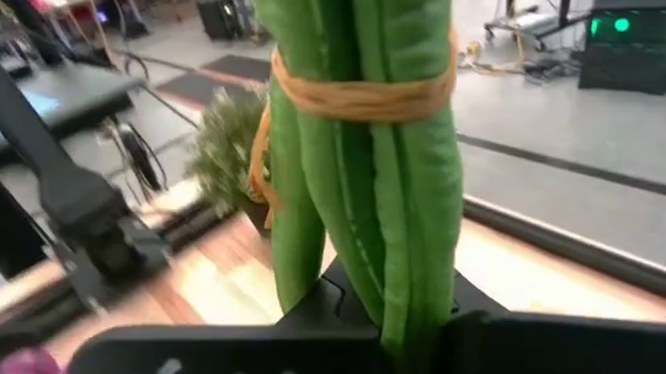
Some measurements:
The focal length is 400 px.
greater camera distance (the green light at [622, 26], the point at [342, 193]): the green light at [622, 26]
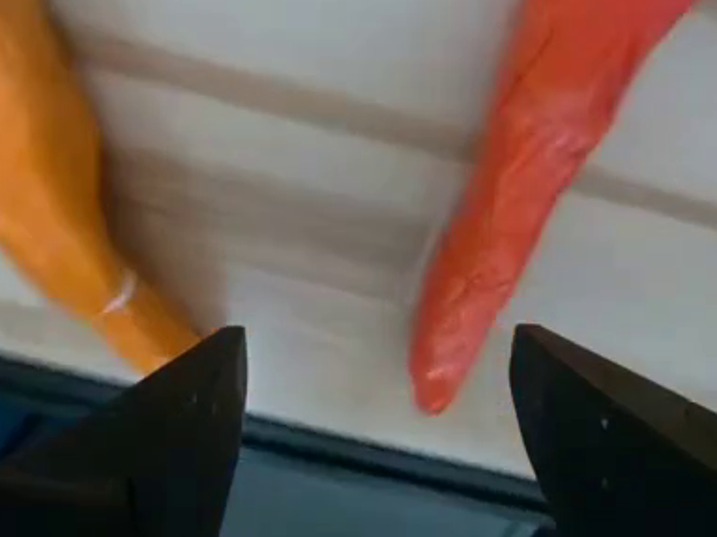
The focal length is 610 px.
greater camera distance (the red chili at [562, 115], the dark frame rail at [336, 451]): the dark frame rail
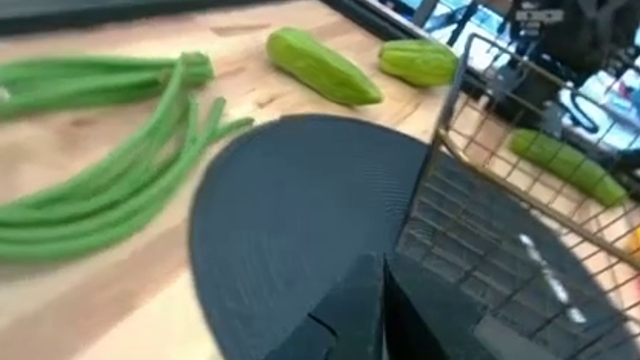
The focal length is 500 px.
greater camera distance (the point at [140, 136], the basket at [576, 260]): the basket at [576, 260]
